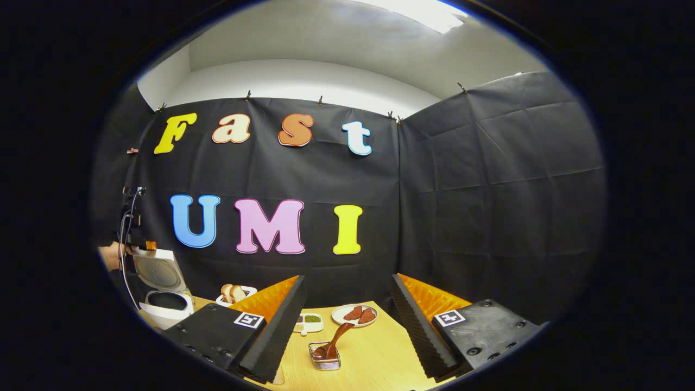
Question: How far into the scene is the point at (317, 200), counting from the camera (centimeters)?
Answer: The depth is 89 cm.

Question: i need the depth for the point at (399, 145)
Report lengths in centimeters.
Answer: I'd estimate 118 cm.

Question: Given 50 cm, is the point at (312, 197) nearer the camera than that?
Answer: No

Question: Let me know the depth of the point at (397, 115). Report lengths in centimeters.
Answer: 137 cm or so.

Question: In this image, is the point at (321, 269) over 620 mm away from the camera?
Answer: Yes

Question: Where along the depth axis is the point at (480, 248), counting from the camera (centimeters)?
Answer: Its depth is about 61 cm.

